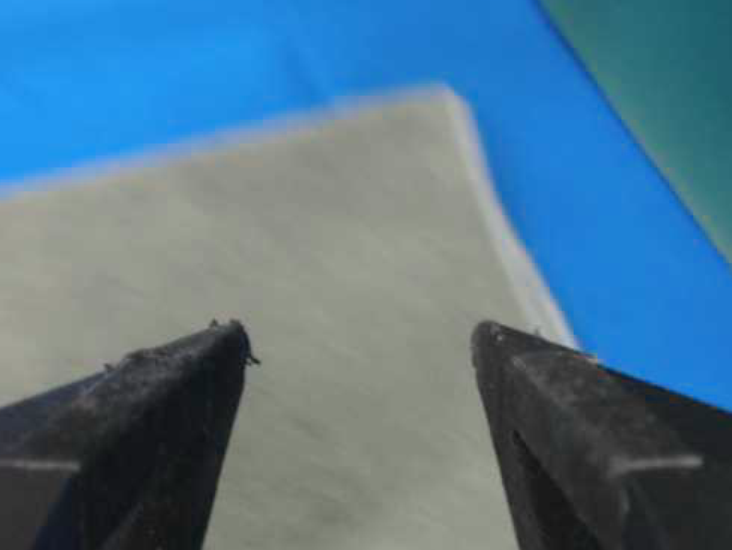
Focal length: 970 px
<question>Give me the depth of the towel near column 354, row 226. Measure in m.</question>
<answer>0.423m</answer>
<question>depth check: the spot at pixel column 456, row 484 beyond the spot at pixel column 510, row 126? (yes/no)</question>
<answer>no</answer>
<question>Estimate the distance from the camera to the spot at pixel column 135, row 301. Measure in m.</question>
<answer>0.396m</answer>
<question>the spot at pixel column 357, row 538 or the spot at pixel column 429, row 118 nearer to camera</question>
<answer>the spot at pixel column 357, row 538</answer>
